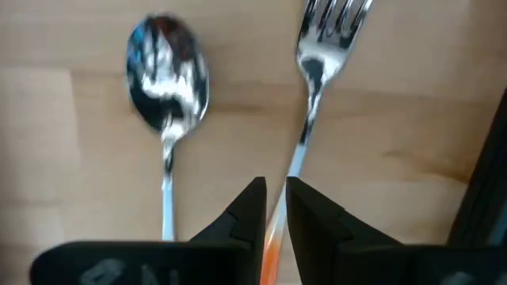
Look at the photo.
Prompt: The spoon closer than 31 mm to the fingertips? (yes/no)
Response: No.

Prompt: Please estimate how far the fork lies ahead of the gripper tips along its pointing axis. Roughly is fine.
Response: Around 24 mm to go.

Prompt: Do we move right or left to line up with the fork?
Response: Right, I think.

